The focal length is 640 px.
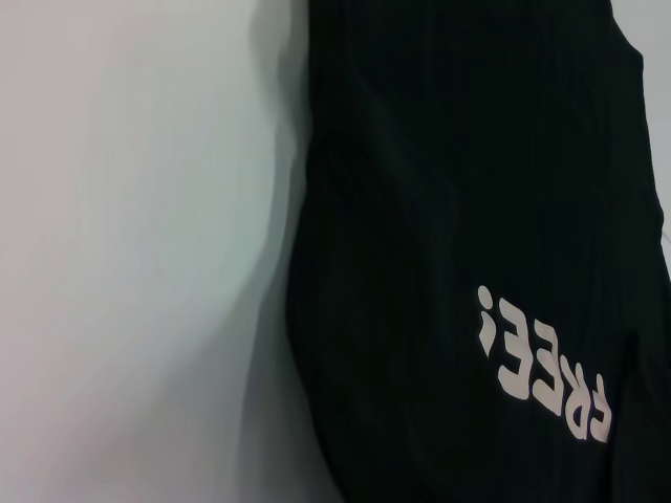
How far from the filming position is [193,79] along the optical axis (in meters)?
0.229

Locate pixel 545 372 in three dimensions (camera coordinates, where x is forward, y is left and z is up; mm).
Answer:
(377, -127, -69)

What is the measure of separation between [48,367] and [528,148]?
1.189 feet

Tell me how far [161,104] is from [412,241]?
0.368 feet

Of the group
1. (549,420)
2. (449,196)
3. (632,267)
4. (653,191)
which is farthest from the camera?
(653,191)

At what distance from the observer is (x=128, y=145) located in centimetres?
20.2

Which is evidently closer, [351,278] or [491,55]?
[351,278]

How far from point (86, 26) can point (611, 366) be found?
401mm

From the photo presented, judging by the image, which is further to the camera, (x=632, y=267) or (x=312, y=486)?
(x=632, y=267)

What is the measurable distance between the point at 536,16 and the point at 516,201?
197 mm

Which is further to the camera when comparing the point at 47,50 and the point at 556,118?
the point at 556,118

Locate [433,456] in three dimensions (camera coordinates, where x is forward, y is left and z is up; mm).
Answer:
(269, -44, -84)

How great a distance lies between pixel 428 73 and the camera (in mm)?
357

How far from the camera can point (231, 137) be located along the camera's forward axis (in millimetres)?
236

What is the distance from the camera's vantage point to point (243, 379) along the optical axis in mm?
213

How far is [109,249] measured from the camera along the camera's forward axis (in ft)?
0.615

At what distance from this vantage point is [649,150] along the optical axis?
2.206ft

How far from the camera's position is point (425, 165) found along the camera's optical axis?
1.038ft

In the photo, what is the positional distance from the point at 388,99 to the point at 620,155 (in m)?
0.365

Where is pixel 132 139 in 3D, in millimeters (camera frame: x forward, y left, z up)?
(203, 62, 37)

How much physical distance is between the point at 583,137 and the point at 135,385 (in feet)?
1.498

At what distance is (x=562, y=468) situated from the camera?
1.194ft

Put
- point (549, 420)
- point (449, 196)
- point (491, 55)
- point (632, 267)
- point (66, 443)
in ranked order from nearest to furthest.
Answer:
point (66, 443) → point (449, 196) → point (549, 420) → point (491, 55) → point (632, 267)
